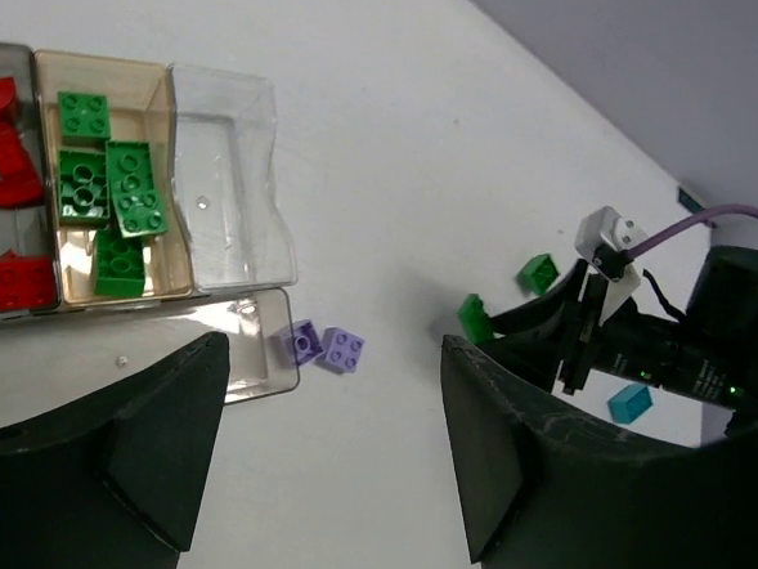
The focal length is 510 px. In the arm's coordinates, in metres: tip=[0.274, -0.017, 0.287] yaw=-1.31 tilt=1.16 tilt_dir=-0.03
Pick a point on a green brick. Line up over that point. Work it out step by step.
Green brick: pixel (119, 256)
Where the gripper would land: (143, 368)
Offset right in the picture ≈ -0.027 m
Offset up in the picture ≈ 0.078 m
Picture right, in the arm's axes = (cos(yaw), sin(yaw)) = (cos(-1.31), sin(-1.31)) = (0.258, -0.966)
Picture up, in the arm's axes = (-sin(yaw), cos(yaw)) = (0.966, 0.258)
Move = offset right × picture right + offset up × picture up = -0.027 × (0.258, -0.966) + 0.078 × (0.966, 0.258) = (0.068, 0.046) m
Target = tip + move = (0.274, -0.017) + (0.068, 0.046) = (0.342, 0.029) m
Length of the move = √(0.068² + 0.046²) = 0.082 m
Lined up to begin with (within 0.02 m)? 0.082 ≥ 0.02, so no
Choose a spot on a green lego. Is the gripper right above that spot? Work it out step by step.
Green lego: pixel (84, 112)
Where the gripper would land: (143, 368)
Offset right in the picture ≈ -0.060 m
Offset up in the picture ≈ 0.176 m
Picture right, in the arm's axes = (cos(yaw), sin(yaw)) = (cos(-1.31), sin(-1.31)) = (0.258, -0.966)
Picture up, in the arm's axes = (-sin(yaw), cos(yaw)) = (0.966, 0.258)
Move = offset right × picture right + offset up × picture up = -0.060 × (0.258, -0.966) + 0.176 × (0.966, 0.258) = (0.155, 0.103) m
Target = tip + move = (0.274, -0.017) + (0.155, 0.103) = (0.429, 0.086) m
Length of the move = √(0.155² + 0.103²) = 0.186 m
Lined up (within 0.02 m)? 0.186 ≥ 0.02, so no
